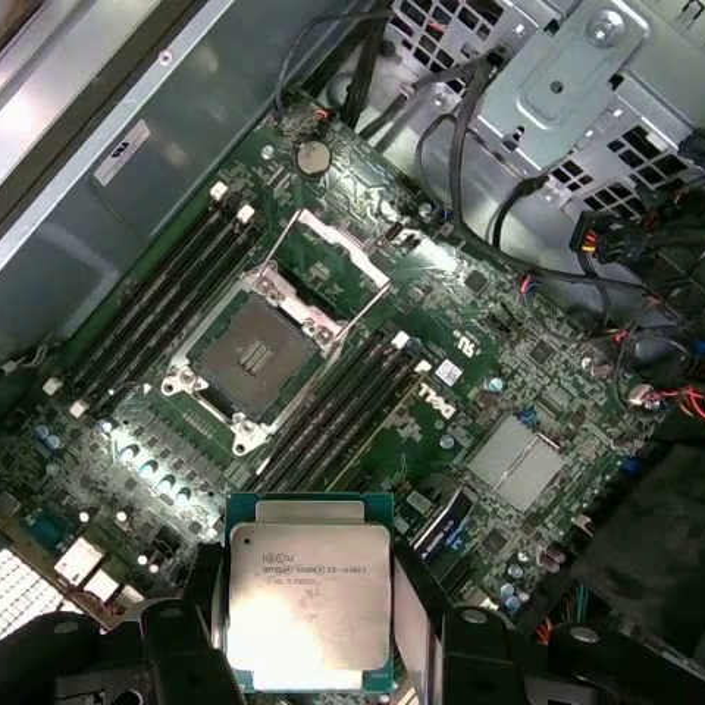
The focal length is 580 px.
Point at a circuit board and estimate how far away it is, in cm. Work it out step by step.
Pixel: (416, 385)
Edge pixels: (119, 285), (501, 609)
Span in pixels = sqrt((501 - 119)**2 + (609 - 285)**2) = 501 px
Physical span ~ 30.0 cm
Distance = focal length * physical span / span in pixels = 580 * 30.0 / 501 = 34.7 cm
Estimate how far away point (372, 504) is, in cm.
15.8
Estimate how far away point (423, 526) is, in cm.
28.0
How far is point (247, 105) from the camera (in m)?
0.319
